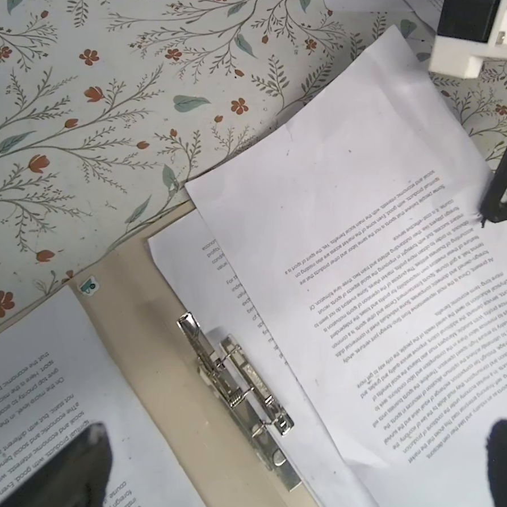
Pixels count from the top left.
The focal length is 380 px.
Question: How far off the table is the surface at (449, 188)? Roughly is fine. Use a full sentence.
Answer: Relative to the table, the height of the surface at (449, 188) is 4cm.

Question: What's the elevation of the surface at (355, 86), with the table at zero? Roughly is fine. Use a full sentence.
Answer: Measured up from the table, the surface at (355, 86) is at 4cm.

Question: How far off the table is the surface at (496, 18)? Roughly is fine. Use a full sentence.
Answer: The surface at (496, 18) is 16cm above the table.

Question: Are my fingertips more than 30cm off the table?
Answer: nope

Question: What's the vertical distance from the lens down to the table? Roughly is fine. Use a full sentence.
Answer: The camera is 30cm above the table.

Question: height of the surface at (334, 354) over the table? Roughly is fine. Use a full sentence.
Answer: Relative to the table, the height of the surface at (334, 354) is 0cm.

